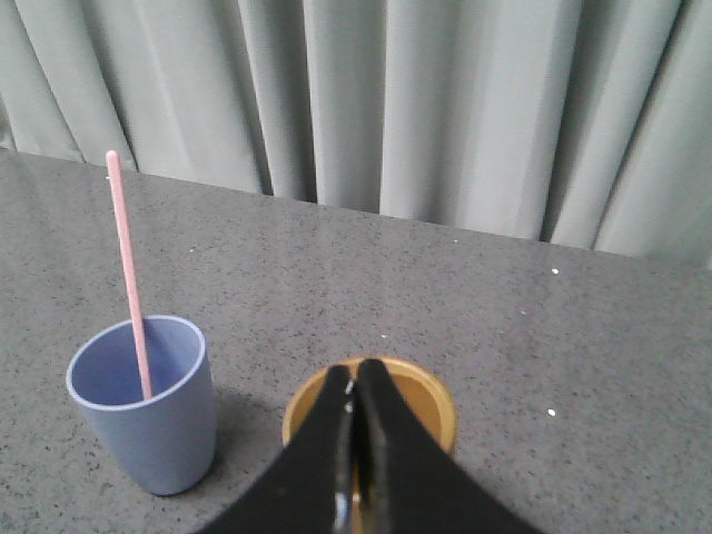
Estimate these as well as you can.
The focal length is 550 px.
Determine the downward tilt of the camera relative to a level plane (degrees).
Approx. 36 deg
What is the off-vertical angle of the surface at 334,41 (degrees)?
Approx. 1 deg
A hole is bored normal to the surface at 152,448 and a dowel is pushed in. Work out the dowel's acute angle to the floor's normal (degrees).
Approx. 82 deg
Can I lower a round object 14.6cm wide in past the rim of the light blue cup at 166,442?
No
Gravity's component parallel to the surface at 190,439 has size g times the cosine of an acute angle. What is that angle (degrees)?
Approx. 10 deg
